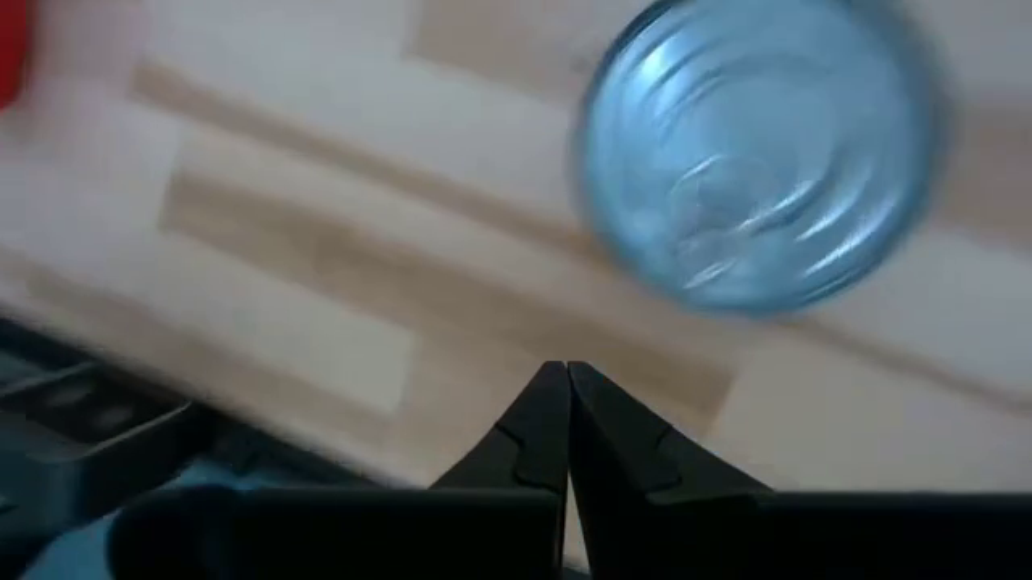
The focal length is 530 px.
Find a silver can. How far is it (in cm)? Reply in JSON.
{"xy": [761, 136], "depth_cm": 12.5}
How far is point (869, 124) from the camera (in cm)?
12.1
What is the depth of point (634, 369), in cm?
16.9
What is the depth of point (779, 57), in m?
0.123
